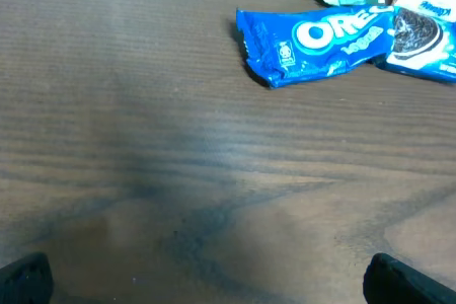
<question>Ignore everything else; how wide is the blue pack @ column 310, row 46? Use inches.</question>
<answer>1.9 in</answer>
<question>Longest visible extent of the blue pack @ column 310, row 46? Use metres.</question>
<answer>0.104 m</answer>
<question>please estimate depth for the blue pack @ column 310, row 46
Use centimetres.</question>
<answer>21.7 cm</answer>
